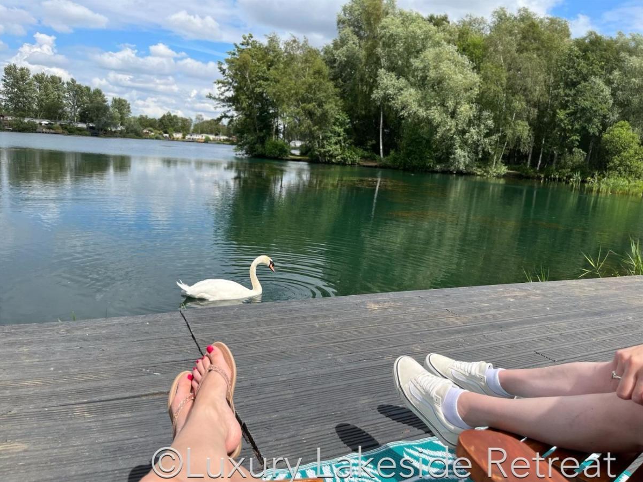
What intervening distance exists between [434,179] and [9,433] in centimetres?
2824

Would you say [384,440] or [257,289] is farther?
[257,289]

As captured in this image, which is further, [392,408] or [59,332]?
[59,332]

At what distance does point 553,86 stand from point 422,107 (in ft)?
32.8

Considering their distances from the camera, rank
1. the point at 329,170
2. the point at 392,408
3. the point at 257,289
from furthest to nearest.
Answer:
the point at 329,170 > the point at 257,289 > the point at 392,408

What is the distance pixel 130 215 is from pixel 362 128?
29734mm

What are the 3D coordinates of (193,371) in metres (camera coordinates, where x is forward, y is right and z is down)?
(1.94, -0.52, 0.53)

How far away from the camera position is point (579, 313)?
150 inches

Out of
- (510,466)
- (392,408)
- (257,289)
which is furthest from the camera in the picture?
(257,289)

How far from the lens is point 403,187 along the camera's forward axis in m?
22.8

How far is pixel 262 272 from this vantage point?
784 centimetres

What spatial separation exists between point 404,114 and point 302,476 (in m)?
30.4

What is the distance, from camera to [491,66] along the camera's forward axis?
29.8 m

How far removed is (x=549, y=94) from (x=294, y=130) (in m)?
18.3

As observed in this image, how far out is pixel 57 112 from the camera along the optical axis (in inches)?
2765

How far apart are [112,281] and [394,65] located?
29.0m

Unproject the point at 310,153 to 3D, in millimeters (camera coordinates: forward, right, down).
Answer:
(37906, -863, -6991)

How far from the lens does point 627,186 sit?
92.4ft

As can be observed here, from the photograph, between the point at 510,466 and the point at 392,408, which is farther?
the point at 392,408

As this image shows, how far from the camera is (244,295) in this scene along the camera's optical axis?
6402 millimetres

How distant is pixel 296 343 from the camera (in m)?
2.78

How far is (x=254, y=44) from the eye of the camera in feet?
127

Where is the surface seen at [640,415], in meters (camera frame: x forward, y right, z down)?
(1.23, 0.82, 0.45)
